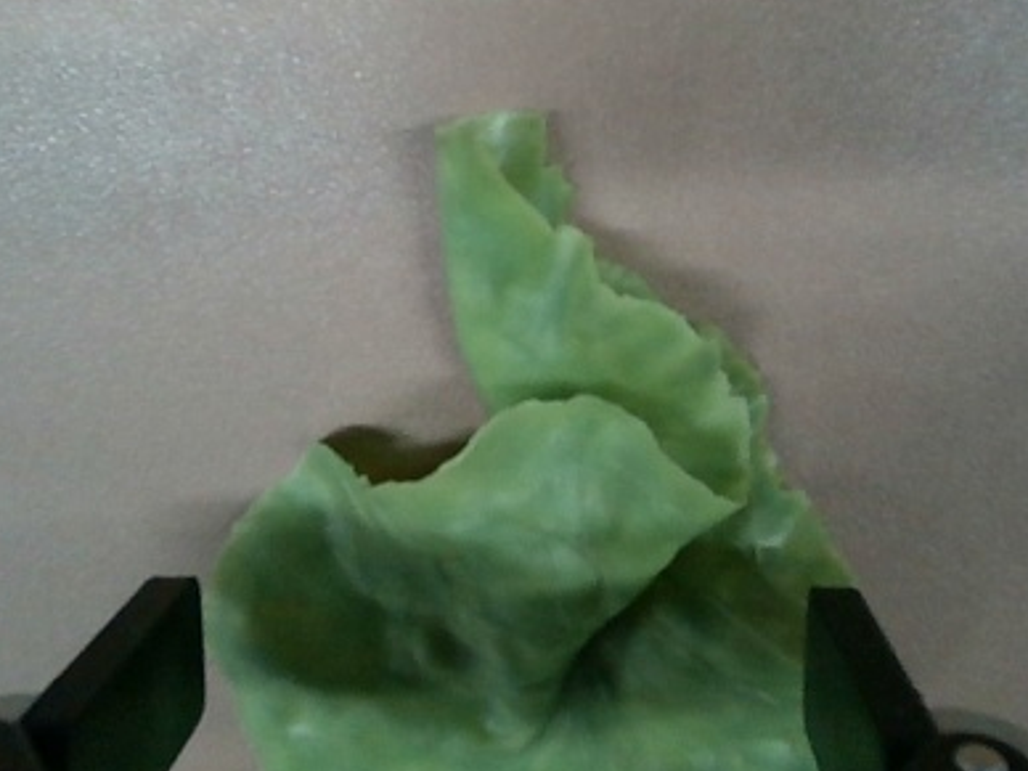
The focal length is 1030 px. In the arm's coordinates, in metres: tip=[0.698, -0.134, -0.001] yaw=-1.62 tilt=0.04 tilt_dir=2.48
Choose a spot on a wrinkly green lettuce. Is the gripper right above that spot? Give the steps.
Wrinkly green lettuce: at (523, 658)
Spot straight below the gripper: (505, 635)
Gap right in the image ≈ 0.004 m
Gap up in the image ≈ 0.002 m
Image right, in the arm's axes = (cos(yaw), sin(yaw)) = (cos(-1.62), sin(-1.62)) = (-0.049, -0.999)
Image up, in the arm's axes = (-sin(yaw), cos(yaw)) = (0.999, -0.049)
Move = gap right × image right + gap up × image up = 0.004 × (-0.049, -0.999) + 0.002 × (0.999, -0.049) = (0.002, -0.004) m
Target = tip + move = (0.698, -0.134) + (0.002, -0.004) = (0.700, -0.138) m
Distance to move = √(0.002² + (-0.004)²) = 0.004 m
Lined up (within 0.02 m)? 0.004 < 0.02, so yes
